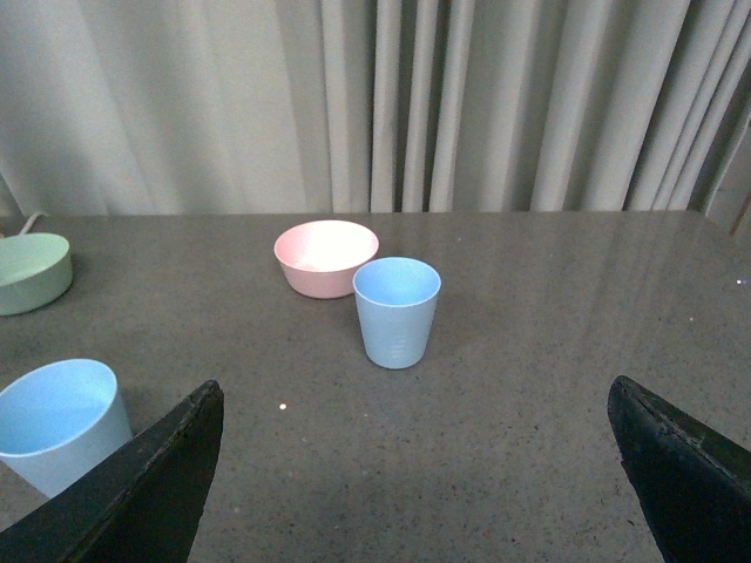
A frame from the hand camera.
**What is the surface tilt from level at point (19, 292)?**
87 deg

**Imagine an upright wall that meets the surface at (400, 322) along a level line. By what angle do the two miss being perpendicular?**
79 deg

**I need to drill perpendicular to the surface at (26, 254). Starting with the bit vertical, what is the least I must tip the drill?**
46 deg

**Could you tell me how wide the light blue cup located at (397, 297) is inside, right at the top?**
73 millimetres

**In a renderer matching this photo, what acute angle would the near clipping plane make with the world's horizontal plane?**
58 deg

